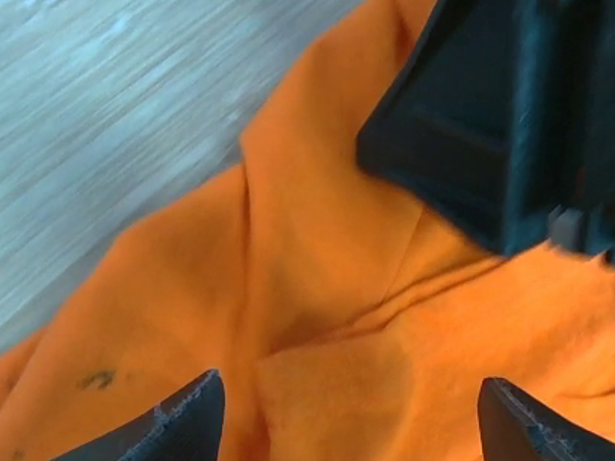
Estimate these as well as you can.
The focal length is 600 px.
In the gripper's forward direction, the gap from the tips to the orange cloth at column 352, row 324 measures 3.1 centimetres.
